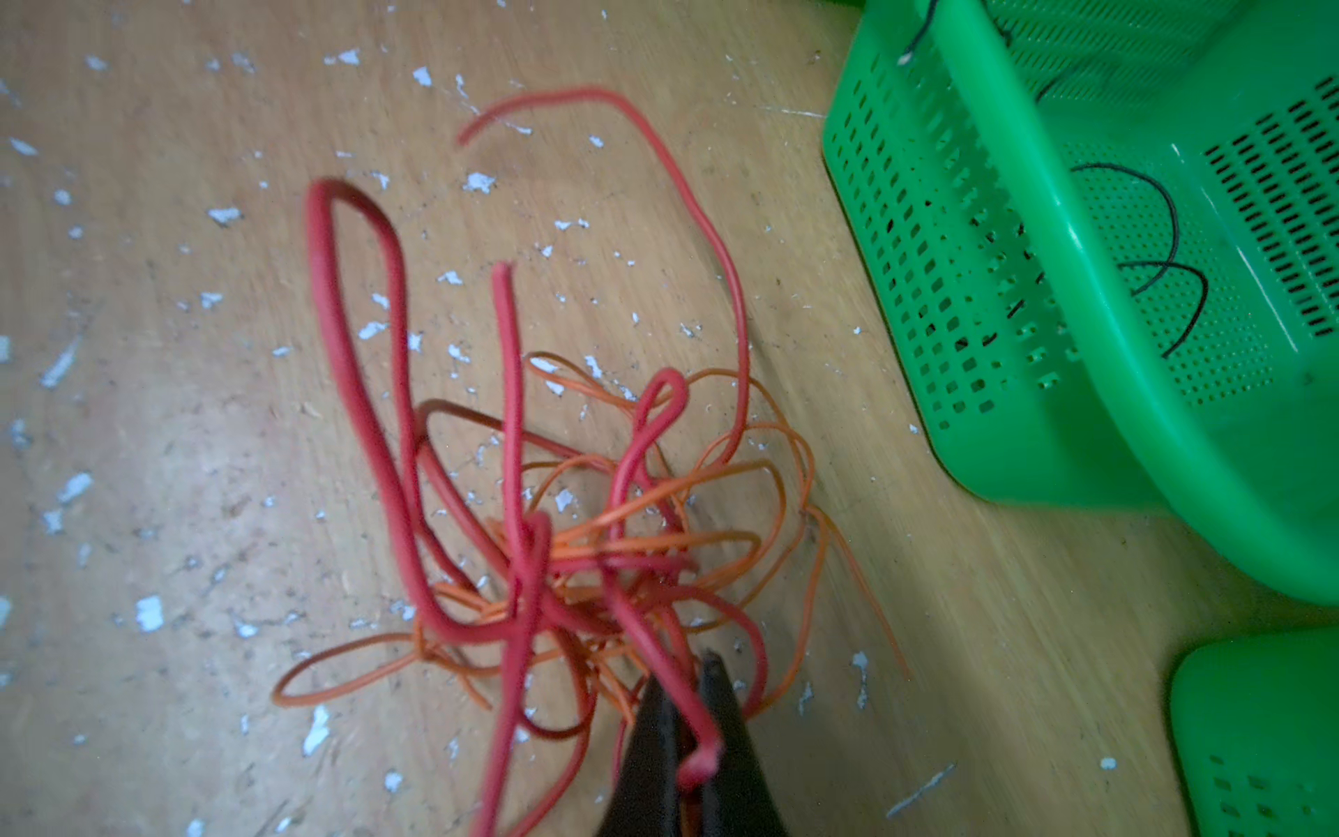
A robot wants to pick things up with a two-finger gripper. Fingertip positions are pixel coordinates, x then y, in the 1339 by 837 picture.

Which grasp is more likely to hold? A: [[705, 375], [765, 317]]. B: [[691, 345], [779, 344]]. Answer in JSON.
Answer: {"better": "B", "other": "slips"}

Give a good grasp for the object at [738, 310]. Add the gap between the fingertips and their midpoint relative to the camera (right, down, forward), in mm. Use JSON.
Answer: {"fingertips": [[689, 320], [779, 331]], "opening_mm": 39, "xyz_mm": [21, -33, 190]}

